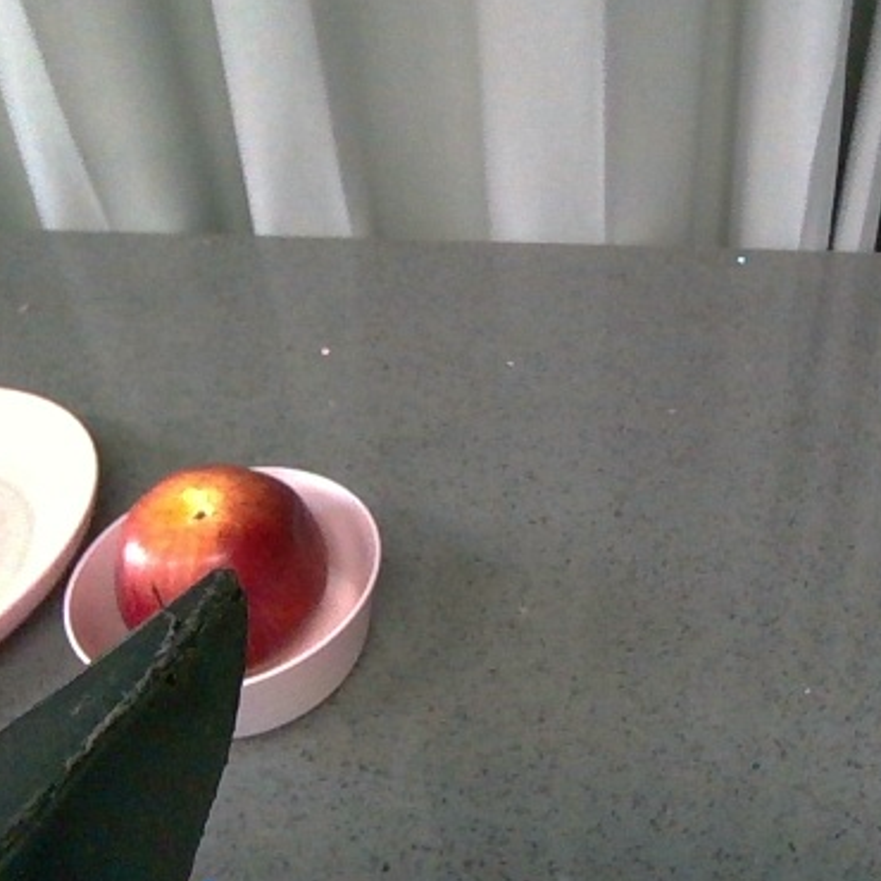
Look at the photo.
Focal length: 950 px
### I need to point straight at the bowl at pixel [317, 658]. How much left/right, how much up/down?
Left 98 millimeters / down 193 millimeters.

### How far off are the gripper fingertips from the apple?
About 276 millimeters.

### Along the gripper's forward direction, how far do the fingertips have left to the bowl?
About 175 millimeters.

